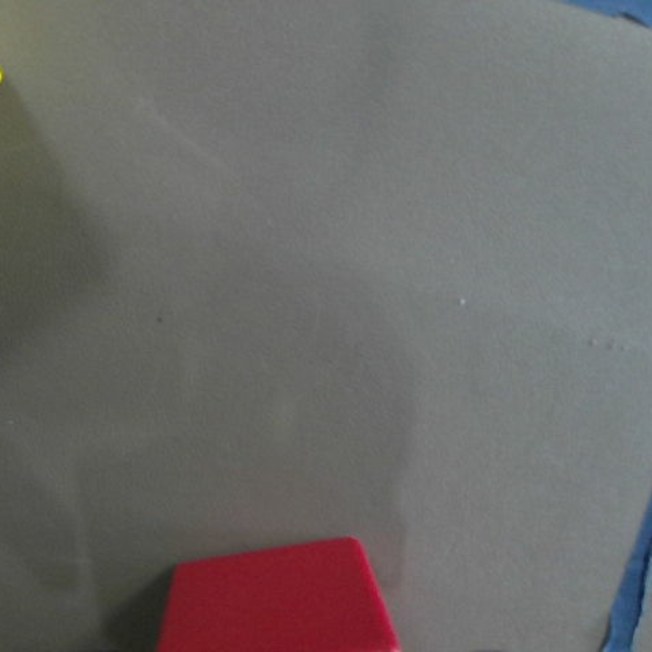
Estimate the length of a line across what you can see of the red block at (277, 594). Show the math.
Physical size ≈ 5.1 cm
Edge pixels: (170, 594), (379, 594)
Apparent size = 379 − 170 = 209 px
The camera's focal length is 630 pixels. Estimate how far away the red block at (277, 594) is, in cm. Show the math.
Distance = focal length × physical size / apparent size = 630 × 5.1 / 209 = 15.4 cm
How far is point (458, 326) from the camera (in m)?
0.167
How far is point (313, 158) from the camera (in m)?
0.161
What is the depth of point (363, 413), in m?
0.169
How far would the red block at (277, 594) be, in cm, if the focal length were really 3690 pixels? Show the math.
Distance = focal length × physical size / apparent size = 3690 × 5.1 / 209 = 90.0 cm
